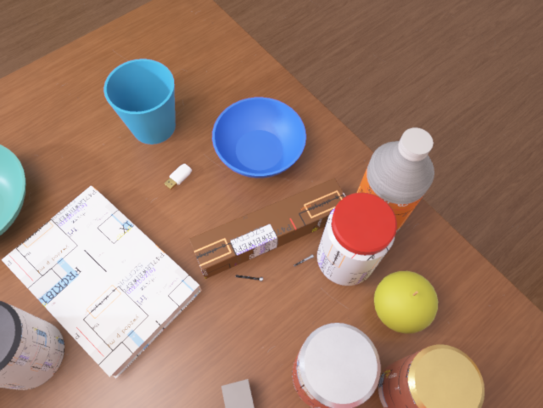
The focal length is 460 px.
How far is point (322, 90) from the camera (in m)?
1.654
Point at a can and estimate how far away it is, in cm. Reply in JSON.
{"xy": [336, 367], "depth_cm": 41.0}
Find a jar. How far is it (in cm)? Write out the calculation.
Position in the image: (356, 238)
Opposite edges: (325, 228), (387, 249)
Apparent size = sqrt((387 - 325)**2 + (249 - 228)**2) = 65 px
Real size ~ 6.7 cm
Distance from the camera = focal length * real size / apparent size = 460 * 6.7 / 65 = 47.4 cm
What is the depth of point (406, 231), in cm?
58.7
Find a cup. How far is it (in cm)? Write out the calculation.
Position in the image: (143, 94)
Opposite edges: (138, 59), (141, 141)
Apparent size = sqrt((141 - 138)**2 + (141 - 59)**2) = 82 px
Real size ~ 10.6 cm
Distance from the camera = focal length * real size / apparent size = 460 * 10.6 / 82 = 59.5 cm
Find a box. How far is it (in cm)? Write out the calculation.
Position in the image: (265, 229)
Opposite edges: (196, 259), (345, 195)
Apparent size = sqrt((345 - 196)**2 + (259 - 195)**2) = 162 px
Real size ~ 19.6 cm
Distance from the camera = focal length * real size / apparent size = 460 * 19.6 / 162 = 55.7 cm
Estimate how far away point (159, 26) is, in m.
0.731
